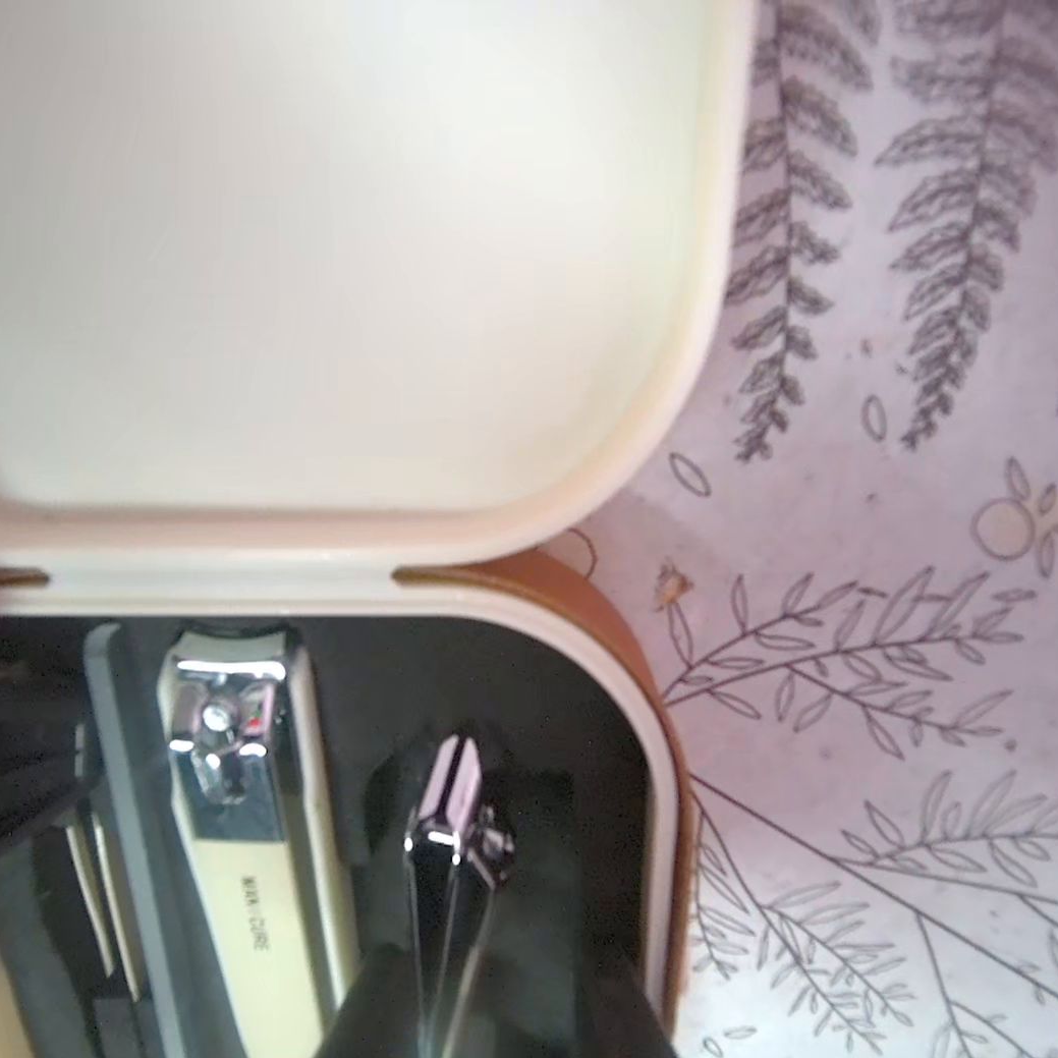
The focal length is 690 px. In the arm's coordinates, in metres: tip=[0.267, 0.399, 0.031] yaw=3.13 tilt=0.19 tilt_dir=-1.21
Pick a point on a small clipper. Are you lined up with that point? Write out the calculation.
Small clipper: pixel (446, 845)
Spot straight below the gripper: (497, 955)
Gap right in the picture ~ -0.006 m
Gap up in the picture ~ 0.023 m
Picture right, in the arm's axes = (cos(yaw), sin(yaw)) = (cos(3.13), sin(3.13)) = (-1.000, 0.012)
Picture up, in the arm's axes = (-sin(yaw), cos(yaw)) = (-0.012, -1.000)
Move = gap right * picture right + gap up * picture up = -0.006 * (-1.000, 0.012) + 0.023 * (-0.012, -1.000) = (0.006, -0.023) m
Goal = tip + move = (0.267, 0.399) + (0.006, -0.023) = (0.273, 0.376) m
Distance to move = sqrt(0.006**2 + (-0.023)**2) = 0.024 m
Lined up (within 0.02 m)? 0.024 >= 0.02, so no
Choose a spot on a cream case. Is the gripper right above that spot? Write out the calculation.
Cream case: pixel (181, 265)
Spot straight below the gripper: (497, 955)
Gap right in the picture ~ -0.032 m
Gap up in the picture ~ 0.086 m
Picture right, in the arm's axes = (cos(yaw), sin(yaw)) = (cos(3.13), sin(3.13)) = (-1.000, 0.012)
Picture up, in the arm's axes = (-sin(yaw), cos(yaw)) = (-0.012, -1.000)
Move = gap right * picture right + gap up * picture up = -0.032 * (-1.000, 0.012) + 0.086 * (-0.012, -1.000) = (0.031, -0.086) m
Goal = tip + move = (0.267, 0.399) + (0.031, -0.086) = (0.298, 0.313) m
Distance to move = sqrt(0.031**2 + (-0.086)**2) = 0.091 m
Lined up (within 0.02 m)? 0.091 >= 0.02, so no
